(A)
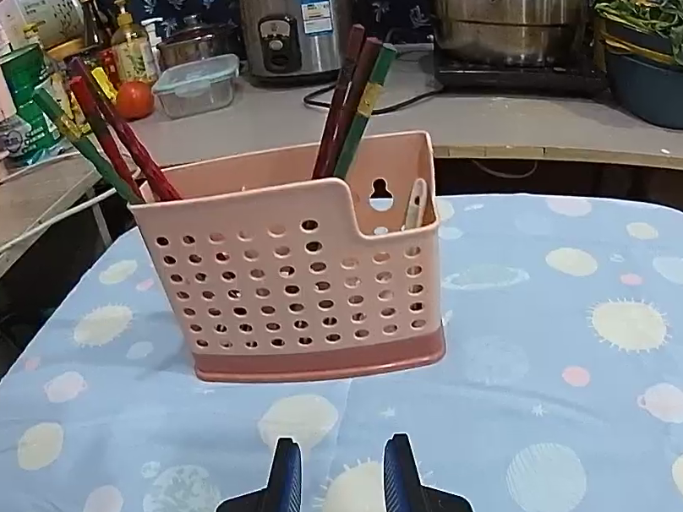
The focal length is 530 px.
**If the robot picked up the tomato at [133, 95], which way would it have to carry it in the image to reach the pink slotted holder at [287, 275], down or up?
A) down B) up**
A) down

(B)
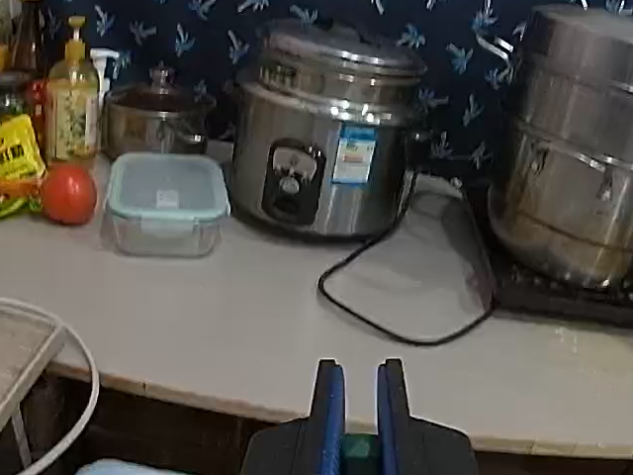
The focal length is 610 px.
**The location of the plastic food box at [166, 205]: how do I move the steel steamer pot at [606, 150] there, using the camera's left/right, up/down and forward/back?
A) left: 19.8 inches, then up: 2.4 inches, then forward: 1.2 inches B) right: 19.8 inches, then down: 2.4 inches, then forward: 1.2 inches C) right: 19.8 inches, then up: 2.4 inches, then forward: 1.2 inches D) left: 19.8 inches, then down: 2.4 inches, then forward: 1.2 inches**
D) left: 19.8 inches, then down: 2.4 inches, then forward: 1.2 inches

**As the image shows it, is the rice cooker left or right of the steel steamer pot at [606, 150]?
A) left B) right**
A) left

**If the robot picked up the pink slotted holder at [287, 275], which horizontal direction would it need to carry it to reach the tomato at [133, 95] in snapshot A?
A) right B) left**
B) left

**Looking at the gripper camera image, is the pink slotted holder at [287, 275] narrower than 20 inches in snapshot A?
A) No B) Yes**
B) Yes

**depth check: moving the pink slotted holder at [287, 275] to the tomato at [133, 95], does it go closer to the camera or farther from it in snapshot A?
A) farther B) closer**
A) farther

